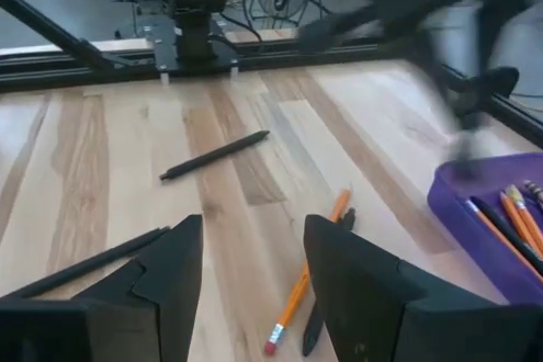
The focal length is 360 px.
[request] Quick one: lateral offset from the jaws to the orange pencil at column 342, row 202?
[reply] right 10.4 cm
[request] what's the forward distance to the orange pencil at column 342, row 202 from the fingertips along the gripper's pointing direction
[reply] 21.0 cm
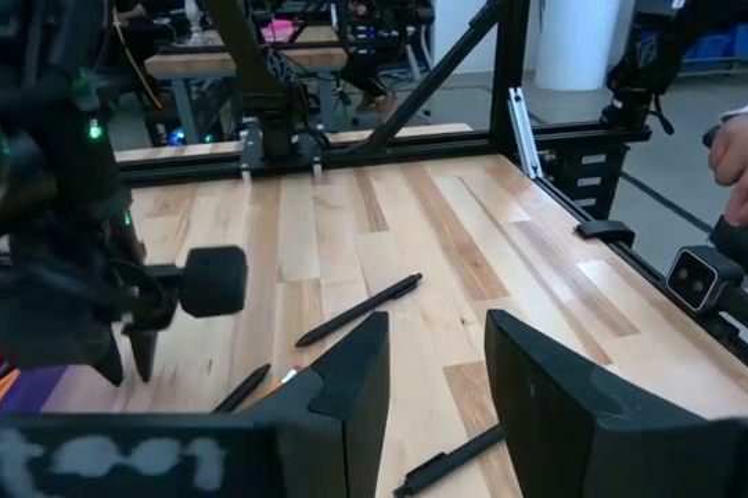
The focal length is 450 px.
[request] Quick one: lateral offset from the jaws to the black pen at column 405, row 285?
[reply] left 0.7 cm
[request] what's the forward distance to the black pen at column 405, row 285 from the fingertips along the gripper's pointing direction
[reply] 30.5 cm
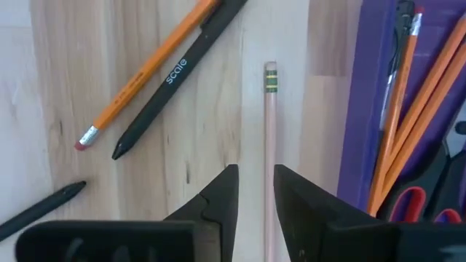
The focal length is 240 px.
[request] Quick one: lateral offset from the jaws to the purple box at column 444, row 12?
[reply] right 13.2 cm
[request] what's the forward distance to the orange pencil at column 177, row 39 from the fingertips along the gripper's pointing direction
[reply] 6.4 cm
